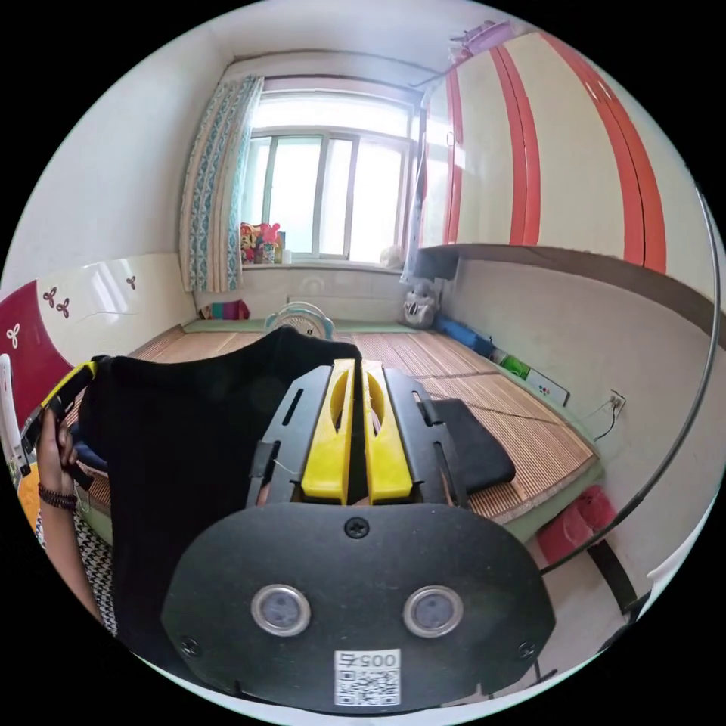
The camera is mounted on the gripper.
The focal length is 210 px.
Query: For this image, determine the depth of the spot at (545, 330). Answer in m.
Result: 1.04
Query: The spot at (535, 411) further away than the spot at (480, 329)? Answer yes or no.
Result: No
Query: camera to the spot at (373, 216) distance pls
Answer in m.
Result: 1.98
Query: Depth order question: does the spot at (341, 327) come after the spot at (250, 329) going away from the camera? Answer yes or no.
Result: Yes
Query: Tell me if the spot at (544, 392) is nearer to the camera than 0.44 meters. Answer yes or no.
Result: No
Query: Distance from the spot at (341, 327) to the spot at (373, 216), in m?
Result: 1.34
